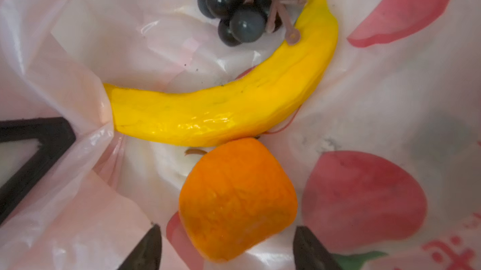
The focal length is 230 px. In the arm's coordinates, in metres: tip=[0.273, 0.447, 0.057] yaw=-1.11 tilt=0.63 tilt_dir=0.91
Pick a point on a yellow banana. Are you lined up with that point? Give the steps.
Yellow banana: pixel (226, 112)
Spot straight below the gripper: (225, 239)
Gap right in the picture: about -0.004 m
Gap up in the picture: about 0.051 m
Picture right, in the arm's axes = (cos(yaw), sin(yaw)) = (cos(-1.11), sin(-1.11)) = (0.445, -0.896)
Picture up, in the arm's axes = (-sin(yaw), cos(yaw)) = (0.896, 0.445)
Move = gap right * picture right + gap up * picture up = -0.004 * (0.445, -0.896) + 0.051 * (0.896, 0.445) = (0.044, 0.026) m
Goal = tip + move = (0.273, 0.447) + (0.044, 0.026) = (0.317, 0.473) m
Length of the move = sqrt(0.044^2 + 0.026^2) = 0.051 m
Lined up (within 0.02 m)? 0.051 >= 0.02, so no
